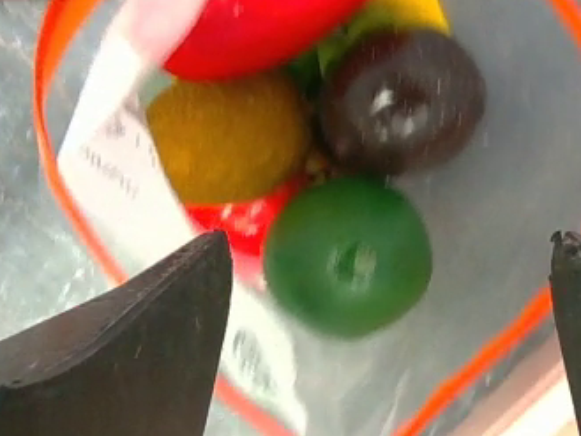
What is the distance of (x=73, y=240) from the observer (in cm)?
41.8

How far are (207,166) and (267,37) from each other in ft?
0.178

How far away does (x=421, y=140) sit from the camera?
25.0 cm

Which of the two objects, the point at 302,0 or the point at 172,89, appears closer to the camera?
the point at 302,0

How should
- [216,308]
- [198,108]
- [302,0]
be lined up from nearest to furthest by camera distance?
[216,308], [302,0], [198,108]

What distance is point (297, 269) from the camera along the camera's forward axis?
250mm

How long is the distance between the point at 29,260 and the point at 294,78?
0.734 ft

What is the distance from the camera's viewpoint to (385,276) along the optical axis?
0.807 ft

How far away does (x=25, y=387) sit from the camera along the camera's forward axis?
7.5 cm

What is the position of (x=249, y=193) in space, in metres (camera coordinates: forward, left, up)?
(0.276, 0.015, 0.010)

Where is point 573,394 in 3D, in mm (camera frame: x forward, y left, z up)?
(128, -54, -34)

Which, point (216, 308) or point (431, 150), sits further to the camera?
point (431, 150)

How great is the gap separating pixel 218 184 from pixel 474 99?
10.3cm

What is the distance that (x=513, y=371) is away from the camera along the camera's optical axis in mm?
368

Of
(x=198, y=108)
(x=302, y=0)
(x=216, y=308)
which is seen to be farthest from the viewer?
(x=198, y=108)

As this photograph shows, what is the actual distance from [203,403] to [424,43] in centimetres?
16.3

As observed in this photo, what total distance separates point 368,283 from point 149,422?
0.478 feet

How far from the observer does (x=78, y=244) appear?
0.417 metres

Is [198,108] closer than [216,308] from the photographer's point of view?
No

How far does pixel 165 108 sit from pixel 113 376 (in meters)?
0.181

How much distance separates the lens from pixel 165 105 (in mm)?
264

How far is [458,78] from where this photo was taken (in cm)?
24.7

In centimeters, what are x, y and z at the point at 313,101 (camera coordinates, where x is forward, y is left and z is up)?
(27.9, -1.0, 4.7)
